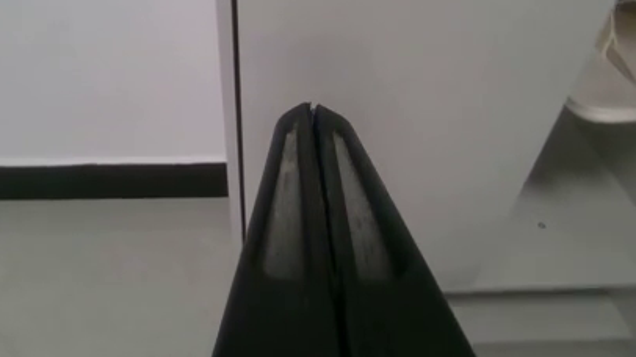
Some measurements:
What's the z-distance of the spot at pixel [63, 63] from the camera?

I'd estimate 71.0 centimetres.

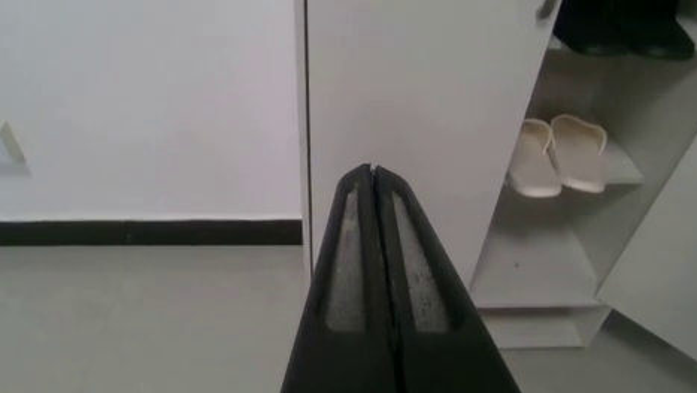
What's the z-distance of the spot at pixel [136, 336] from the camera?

I'd estimate 102.0 centimetres.

